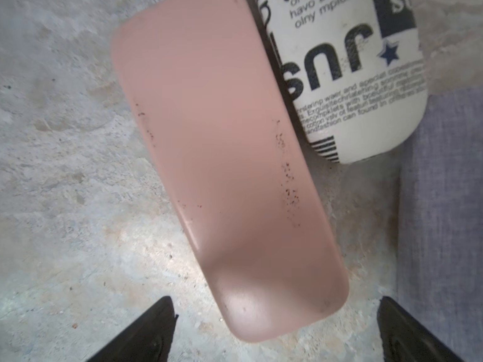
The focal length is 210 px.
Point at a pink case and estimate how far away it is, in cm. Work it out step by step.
Pixel: (191, 63)
Edges: (165, 187), (296, 139)
Span in the image = sqrt((296 - 165)^2 + (187 - 139)^2) = 140 px
Physical span ≈ 6.8 cm
Depth = focal length * physical span / span in the image = 210 * 6.8 / 140 = 10.2 cm
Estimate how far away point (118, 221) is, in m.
0.139
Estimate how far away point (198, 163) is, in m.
0.102
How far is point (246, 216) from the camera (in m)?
0.104
